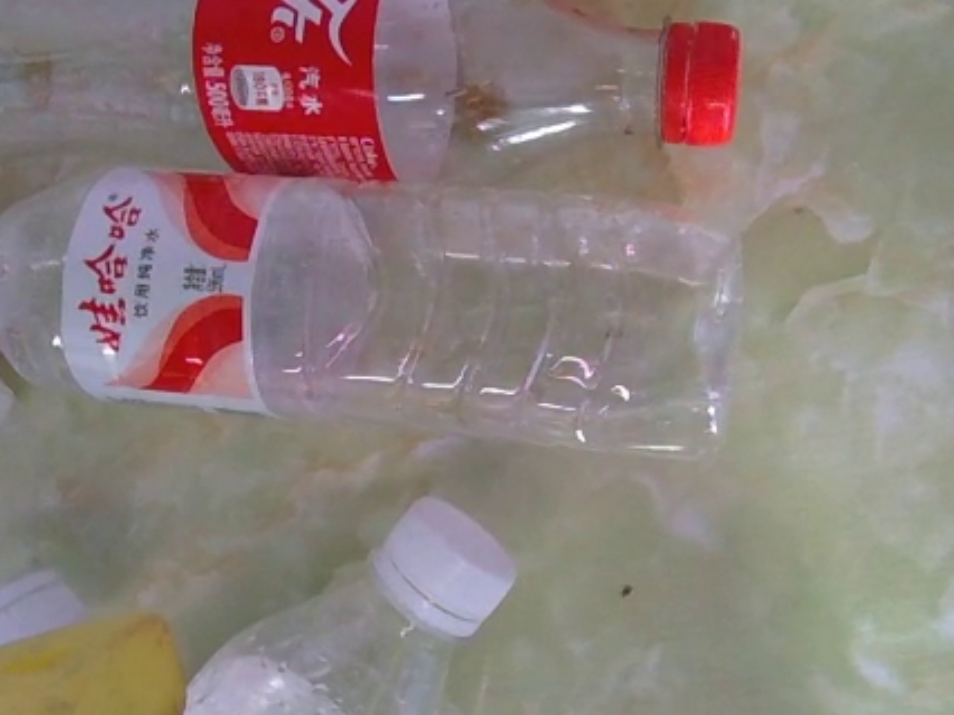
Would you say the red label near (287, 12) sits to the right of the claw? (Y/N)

N

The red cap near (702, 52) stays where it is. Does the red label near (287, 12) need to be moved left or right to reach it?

right

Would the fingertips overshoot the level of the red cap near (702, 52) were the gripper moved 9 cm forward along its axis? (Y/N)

N

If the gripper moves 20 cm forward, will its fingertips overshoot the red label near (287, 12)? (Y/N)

Y

